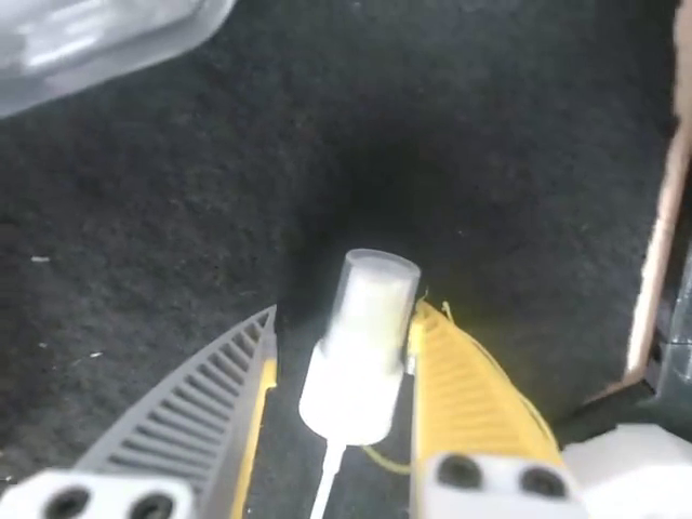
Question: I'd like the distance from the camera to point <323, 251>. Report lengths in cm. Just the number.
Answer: 12.6

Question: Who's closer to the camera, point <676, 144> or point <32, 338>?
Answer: point <676, 144>

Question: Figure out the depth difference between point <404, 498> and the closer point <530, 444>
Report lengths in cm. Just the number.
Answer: 6.3

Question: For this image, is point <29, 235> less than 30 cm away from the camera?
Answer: Yep

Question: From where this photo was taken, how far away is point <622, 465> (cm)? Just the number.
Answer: 12.2

